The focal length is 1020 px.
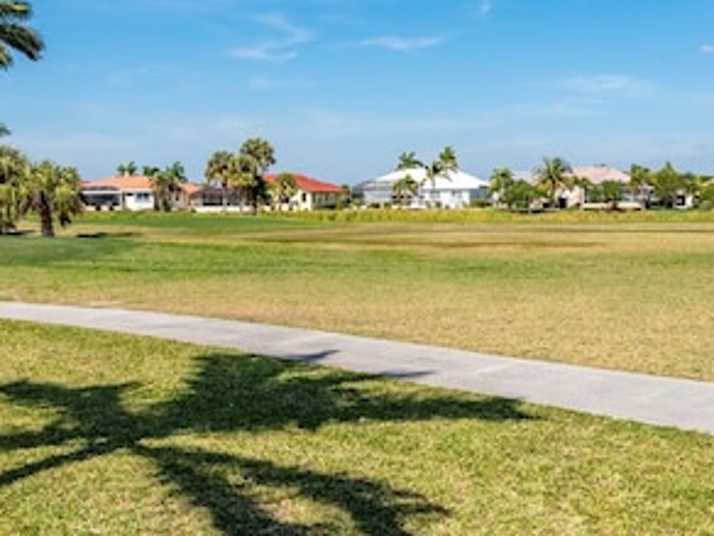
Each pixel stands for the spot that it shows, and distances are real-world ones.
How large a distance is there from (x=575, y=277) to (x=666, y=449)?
55.1ft

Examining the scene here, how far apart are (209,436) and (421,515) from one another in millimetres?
2438

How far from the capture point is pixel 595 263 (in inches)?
1166

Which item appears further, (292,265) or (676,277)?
(292,265)

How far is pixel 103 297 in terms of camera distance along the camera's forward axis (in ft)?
61.6

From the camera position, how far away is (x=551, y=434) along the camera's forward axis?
8.19m

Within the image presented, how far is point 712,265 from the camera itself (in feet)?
92.1

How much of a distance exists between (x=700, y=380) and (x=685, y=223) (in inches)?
2623

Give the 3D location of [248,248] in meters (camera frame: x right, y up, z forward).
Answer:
(-3.92, 0.72, 36.65)

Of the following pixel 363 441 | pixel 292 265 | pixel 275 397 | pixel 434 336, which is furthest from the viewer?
pixel 292 265

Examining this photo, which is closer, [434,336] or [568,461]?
[568,461]

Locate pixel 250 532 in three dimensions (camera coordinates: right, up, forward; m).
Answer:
(-0.61, -1.50, 6.00)

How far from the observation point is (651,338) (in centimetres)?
1345

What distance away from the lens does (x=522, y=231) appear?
61.4 m

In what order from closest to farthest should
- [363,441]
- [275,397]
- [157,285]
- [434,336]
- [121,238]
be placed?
[363,441]
[275,397]
[434,336]
[157,285]
[121,238]

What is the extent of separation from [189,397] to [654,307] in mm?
10186

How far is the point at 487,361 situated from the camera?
1166 centimetres

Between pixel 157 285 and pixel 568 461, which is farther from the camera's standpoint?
pixel 157 285

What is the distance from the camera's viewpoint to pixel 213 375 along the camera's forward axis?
1078cm

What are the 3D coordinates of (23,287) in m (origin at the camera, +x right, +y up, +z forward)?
(-6.79, -0.39, 20.70)

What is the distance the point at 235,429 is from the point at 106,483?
1.64 metres

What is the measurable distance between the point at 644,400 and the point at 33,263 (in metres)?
21.7

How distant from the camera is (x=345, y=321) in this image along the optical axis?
15.4 m
